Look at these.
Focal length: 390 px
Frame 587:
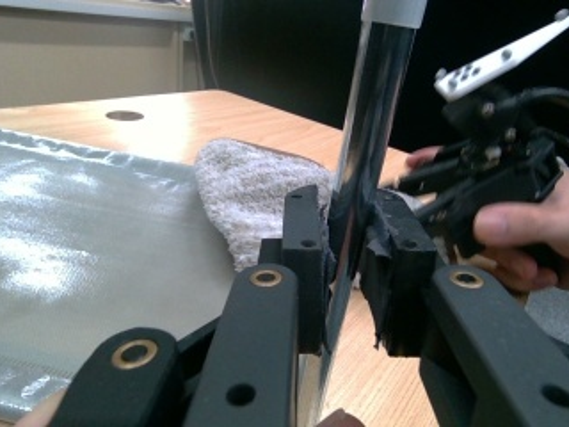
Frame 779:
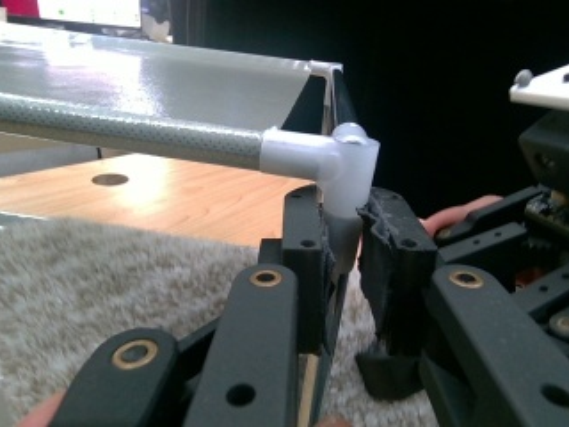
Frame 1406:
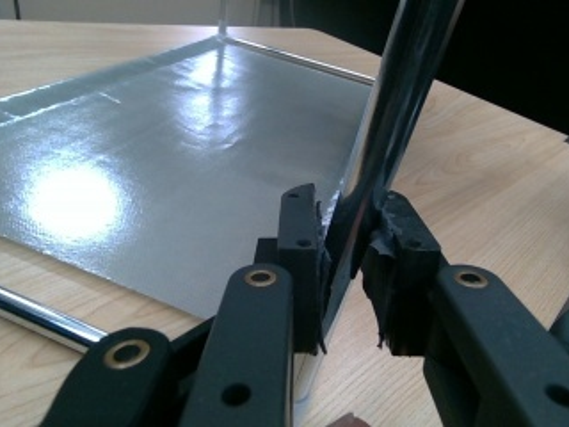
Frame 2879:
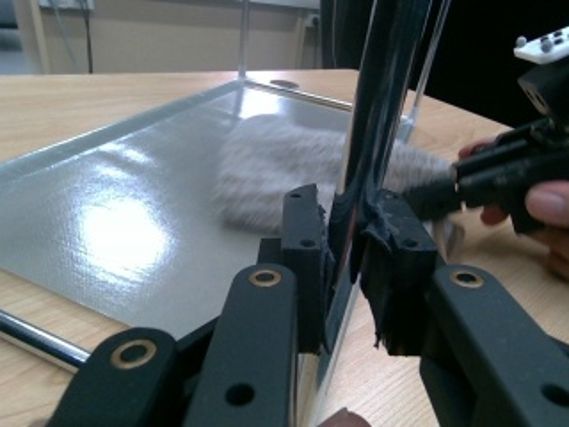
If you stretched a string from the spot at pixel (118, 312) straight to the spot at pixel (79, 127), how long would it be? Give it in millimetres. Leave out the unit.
257
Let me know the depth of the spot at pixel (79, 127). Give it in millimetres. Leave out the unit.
385
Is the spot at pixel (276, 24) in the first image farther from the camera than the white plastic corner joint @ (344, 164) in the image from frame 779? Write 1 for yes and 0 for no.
1
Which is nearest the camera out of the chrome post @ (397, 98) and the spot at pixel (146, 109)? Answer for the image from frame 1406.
chrome post @ (397, 98)
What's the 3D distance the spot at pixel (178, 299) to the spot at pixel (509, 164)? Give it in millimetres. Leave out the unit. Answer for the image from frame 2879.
207
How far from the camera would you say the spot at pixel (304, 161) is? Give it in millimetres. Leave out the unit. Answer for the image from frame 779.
96
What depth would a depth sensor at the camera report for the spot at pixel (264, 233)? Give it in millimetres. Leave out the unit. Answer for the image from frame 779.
470
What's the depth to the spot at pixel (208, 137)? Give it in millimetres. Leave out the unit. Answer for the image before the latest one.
317
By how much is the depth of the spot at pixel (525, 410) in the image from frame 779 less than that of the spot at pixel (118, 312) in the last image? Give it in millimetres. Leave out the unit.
152
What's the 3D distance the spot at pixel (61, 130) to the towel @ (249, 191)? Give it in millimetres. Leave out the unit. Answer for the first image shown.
300
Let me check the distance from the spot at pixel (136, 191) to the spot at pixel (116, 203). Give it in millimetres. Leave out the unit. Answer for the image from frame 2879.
21
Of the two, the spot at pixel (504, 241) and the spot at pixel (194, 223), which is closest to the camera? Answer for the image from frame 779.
spot at pixel (504, 241)
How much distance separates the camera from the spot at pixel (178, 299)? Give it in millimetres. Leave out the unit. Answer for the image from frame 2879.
211
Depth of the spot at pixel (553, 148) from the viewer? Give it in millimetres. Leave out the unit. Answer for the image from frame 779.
129
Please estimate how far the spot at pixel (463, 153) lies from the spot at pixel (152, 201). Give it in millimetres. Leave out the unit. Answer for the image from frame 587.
250
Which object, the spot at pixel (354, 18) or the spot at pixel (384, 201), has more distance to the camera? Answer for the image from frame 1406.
spot at pixel (354, 18)
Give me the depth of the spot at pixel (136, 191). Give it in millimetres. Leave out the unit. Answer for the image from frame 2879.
297
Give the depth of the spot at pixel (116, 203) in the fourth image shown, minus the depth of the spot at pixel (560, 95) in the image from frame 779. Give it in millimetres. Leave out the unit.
158
